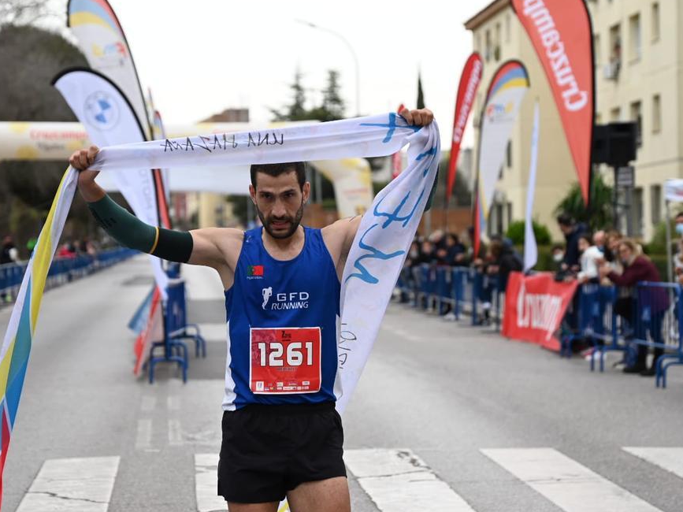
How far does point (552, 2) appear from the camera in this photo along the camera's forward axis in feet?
52.7

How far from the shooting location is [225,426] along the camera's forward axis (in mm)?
4176

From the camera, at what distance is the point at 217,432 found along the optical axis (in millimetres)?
9884

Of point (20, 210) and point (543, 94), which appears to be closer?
point (543, 94)

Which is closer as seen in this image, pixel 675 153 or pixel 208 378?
pixel 208 378

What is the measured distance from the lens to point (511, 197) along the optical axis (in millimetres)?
57934

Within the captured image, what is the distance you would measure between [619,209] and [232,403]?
135 ft

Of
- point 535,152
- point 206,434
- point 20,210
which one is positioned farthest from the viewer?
point 20,210

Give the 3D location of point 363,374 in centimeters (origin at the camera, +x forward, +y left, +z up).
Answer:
(1412, -26, -140)

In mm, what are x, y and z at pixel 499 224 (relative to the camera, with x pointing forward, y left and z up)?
(62466, -8226, 1666)

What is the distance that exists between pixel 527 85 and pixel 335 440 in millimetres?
17810

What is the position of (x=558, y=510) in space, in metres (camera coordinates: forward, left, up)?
(6.99, -1.27, -1.48)

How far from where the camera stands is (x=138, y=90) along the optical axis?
16172mm

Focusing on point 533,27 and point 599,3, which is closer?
point 533,27

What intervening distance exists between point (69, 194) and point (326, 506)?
1.64 metres

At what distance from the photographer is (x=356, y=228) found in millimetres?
4523

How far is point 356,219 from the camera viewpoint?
15.0 feet

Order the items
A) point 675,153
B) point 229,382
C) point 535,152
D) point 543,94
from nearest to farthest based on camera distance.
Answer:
point 229,382 → point 535,152 → point 675,153 → point 543,94

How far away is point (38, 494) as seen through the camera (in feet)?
24.5

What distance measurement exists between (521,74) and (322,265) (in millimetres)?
17718

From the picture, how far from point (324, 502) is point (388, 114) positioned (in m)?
1.61

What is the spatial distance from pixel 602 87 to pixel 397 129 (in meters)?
44.3

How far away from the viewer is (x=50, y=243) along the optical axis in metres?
4.85
